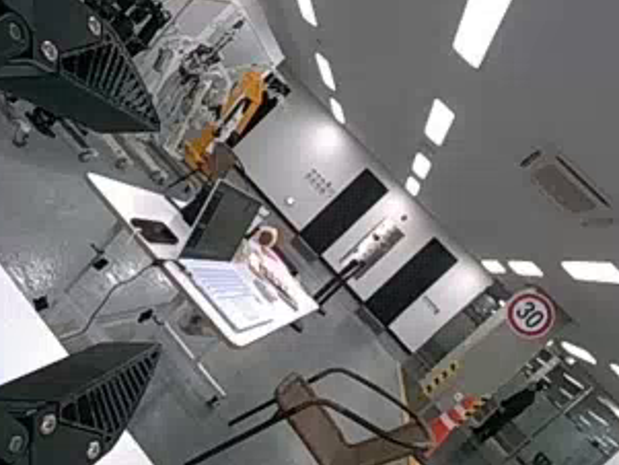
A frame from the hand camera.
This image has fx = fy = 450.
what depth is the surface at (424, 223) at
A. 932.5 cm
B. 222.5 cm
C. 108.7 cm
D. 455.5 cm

A.

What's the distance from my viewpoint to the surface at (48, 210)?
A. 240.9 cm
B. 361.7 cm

A.

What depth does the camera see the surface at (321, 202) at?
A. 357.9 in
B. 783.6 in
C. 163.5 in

A.

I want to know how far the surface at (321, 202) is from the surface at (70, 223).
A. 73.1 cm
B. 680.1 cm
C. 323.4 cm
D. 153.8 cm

B.

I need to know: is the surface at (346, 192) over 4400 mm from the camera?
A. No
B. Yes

B.

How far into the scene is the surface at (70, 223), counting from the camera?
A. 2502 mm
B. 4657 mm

A.

